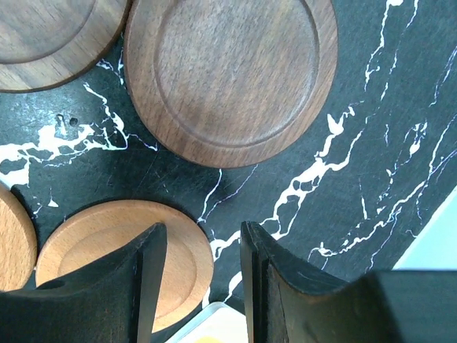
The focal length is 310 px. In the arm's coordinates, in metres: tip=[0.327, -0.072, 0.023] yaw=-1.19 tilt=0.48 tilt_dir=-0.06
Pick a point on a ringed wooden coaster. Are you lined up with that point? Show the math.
Ringed wooden coaster: pixel (97, 231)
Going straight down, the gripper lands at: (197, 213)
Error right in the image ~ -0.050 m
Error up in the image ~ -0.001 m
Image right, in the arm's axes = (cos(yaw), sin(yaw)) = (cos(-1.19), sin(-1.19)) = (0.372, -0.928)
Image up, in the arm's axes = (-sin(yaw), cos(yaw)) = (0.928, 0.372)
Move = error right * image right + error up * image up = -0.050 * (0.372, -0.928) + (-0.001) * (0.928, 0.372) = (-0.020, 0.046) m
New position = tip + move = (0.327, -0.072) + (-0.020, 0.046) = (0.307, -0.026) m
Distance to move = sqrt((-0.020)**2 + 0.046**2) = 0.050 m
Lined up (within 0.02 m)? 0.050 >= 0.02, so no
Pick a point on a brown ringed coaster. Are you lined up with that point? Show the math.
Brown ringed coaster: pixel (230, 78)
Going straight down, the gripper lands at: (197, 213)
Error right in the image ~ 0.012 m
Error up in the image ~ 0.067 m
Image right, in the arm's axes = (cos(yaw), sin(yaw)) = (cos(-1.19), sin(-1.19)) = (0.372, -0.928)
Image up, in the arm's axes = (-sin(yaw), cos(yaw)) = (0.928, 0.372)
Move = error right * image right + error up * image up = 0.012 * (0.372, -0.928) + 0.067 * (0.928, 0.372) = (0.067, 0.014) m
New position = tip + move = (0.327, -0.072) + (0.067, 0.014) = (0.394, -0.058) m
Distance to move = sqrt(0.067**2 + 0.014**2) = 0.068 m
Lined up (within 0.02 m)? 0.068 >= 0.02, so no
